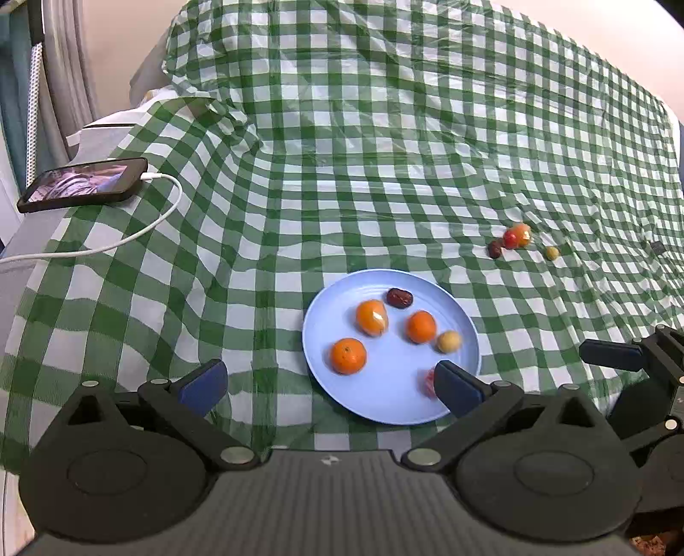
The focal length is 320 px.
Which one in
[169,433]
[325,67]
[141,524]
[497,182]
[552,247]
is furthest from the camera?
[497,182]

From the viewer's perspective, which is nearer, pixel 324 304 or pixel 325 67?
pixel 324 304

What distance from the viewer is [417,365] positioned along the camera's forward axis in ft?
1.091

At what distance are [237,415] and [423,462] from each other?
24.4cm

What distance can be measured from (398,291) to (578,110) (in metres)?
0.788

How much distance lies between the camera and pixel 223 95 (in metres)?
0.533

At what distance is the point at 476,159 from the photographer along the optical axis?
608 mm

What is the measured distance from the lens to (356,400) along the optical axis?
0.300 metres

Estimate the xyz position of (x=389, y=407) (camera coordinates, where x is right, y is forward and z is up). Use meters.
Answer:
(0.058, 0.299, -0.124)

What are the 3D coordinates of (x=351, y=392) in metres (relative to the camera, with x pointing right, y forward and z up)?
(0.020, 0.306, -0.109)

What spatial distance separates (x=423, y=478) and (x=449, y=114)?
2.340 ft

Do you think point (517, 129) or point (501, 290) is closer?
point (501, 290)

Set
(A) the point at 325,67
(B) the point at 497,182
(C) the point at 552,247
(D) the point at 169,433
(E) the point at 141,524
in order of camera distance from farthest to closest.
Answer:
1. (B) the point at 497,182
2. (A) the point at 325,67
3. (C) the point at 552,247
4. (D) the point at 169,433
5. (E) the point at 141,524

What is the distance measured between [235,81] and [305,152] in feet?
0.702

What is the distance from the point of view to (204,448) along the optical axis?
0.060 metres

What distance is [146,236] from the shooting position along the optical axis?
0.902ft

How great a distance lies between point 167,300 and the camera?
0.259 m

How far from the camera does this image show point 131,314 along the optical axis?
0.213 meters

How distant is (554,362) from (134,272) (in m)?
0.494

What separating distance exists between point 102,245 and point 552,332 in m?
0.547

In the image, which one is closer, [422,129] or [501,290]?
[501,290]

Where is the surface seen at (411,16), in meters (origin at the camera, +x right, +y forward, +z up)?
(0.168, 0.473, 0.563)

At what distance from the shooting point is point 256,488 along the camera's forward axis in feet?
0.160
